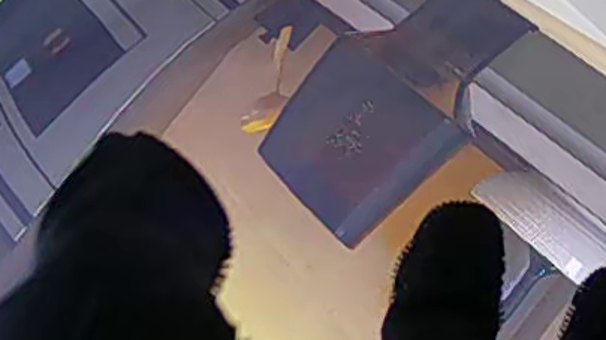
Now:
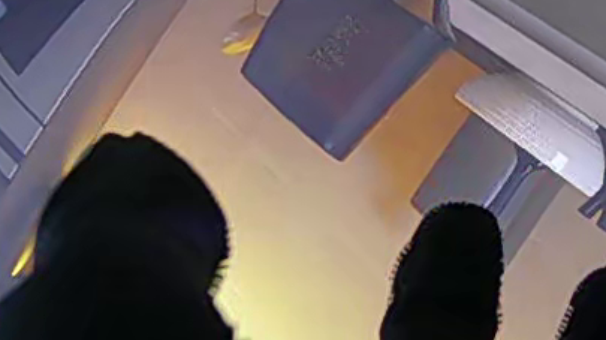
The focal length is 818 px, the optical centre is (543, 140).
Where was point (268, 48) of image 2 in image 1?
[287, 129]
